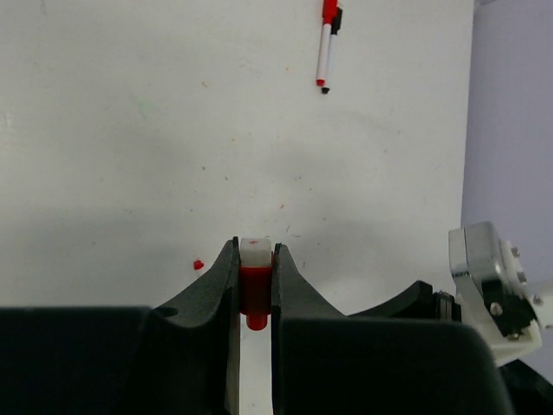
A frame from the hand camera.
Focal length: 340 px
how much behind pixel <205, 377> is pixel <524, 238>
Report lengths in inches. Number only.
24.0
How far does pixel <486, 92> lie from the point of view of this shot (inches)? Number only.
28.6
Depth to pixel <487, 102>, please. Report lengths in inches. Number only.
28.6
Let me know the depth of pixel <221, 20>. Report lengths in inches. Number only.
12.4
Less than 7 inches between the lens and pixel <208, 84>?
no
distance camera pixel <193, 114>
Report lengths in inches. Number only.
11.9
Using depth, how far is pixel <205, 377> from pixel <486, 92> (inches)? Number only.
34.1
